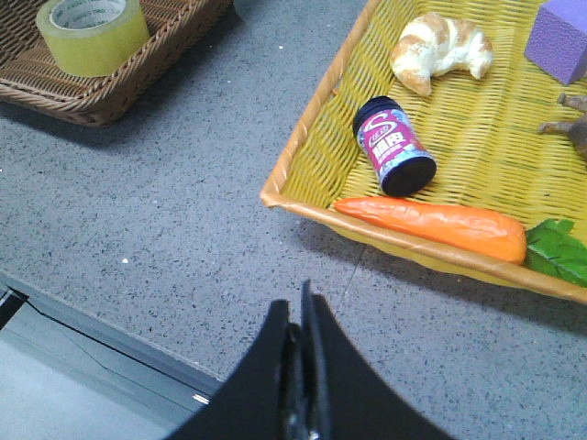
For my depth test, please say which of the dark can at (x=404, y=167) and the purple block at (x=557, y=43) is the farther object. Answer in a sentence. For the dark can at (x=404, y=167) versus the purple block at (x=557, y=43), the deeper object is the purple block.
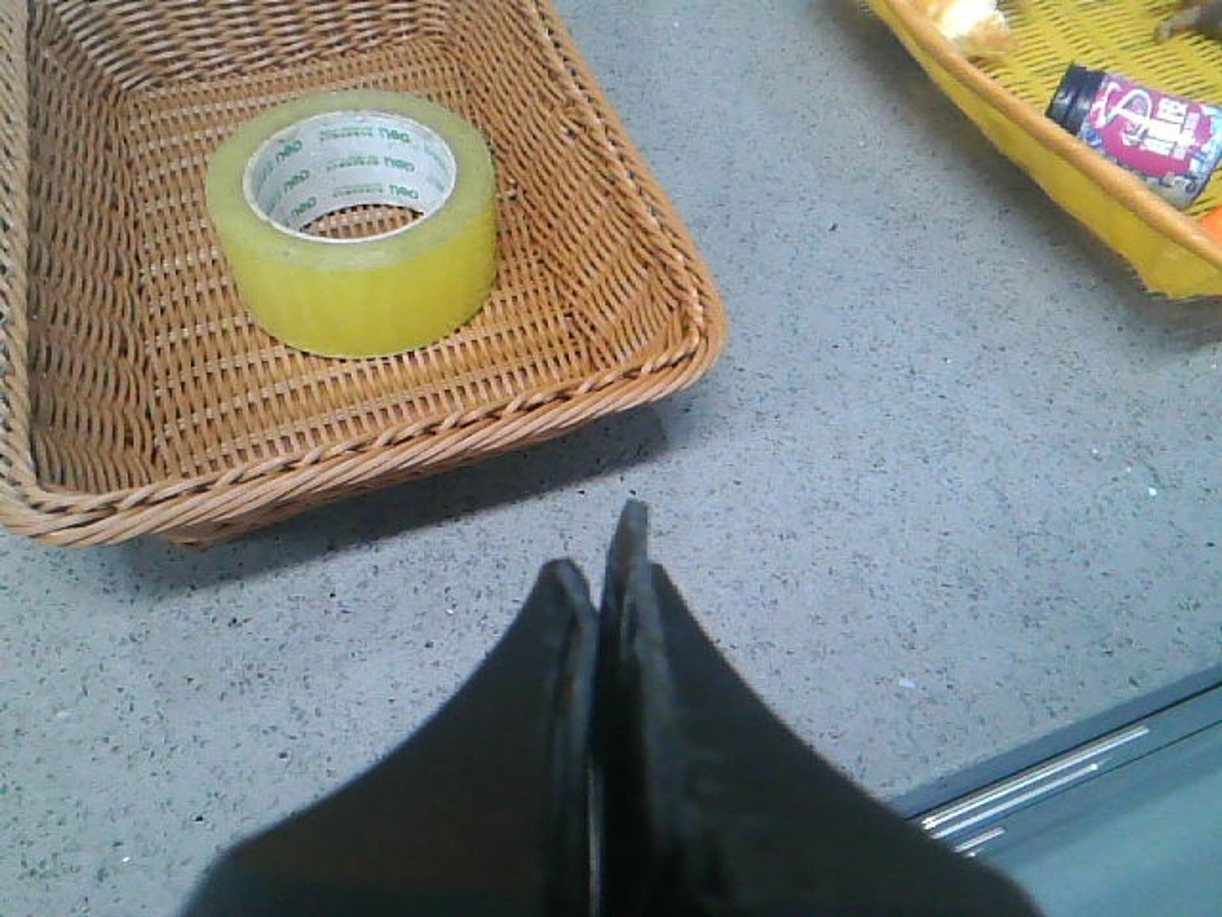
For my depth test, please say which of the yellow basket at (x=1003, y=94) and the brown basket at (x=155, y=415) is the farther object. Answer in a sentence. For the yellow basket at (x=1003, y=94) versus the brown basket at (x=155, y=415), the deeper object is the yellow basket.
